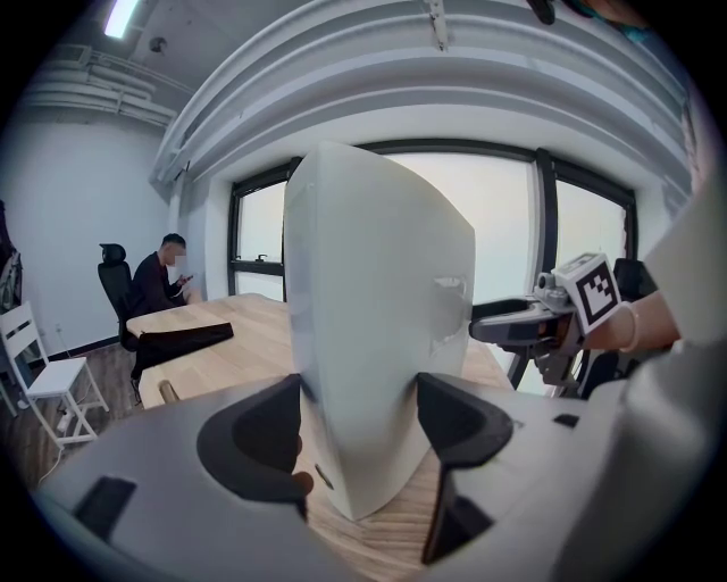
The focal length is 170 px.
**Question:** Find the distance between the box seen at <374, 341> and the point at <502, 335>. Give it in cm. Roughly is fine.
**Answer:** 17 cm

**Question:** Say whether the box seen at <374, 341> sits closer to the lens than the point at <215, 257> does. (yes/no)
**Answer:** yes

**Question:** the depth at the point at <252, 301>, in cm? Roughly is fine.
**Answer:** 90 cm

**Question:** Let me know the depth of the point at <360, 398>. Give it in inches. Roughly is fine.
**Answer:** 3 in

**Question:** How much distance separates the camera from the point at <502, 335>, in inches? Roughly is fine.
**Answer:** 6 in

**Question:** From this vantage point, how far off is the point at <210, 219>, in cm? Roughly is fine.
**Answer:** 130 cm

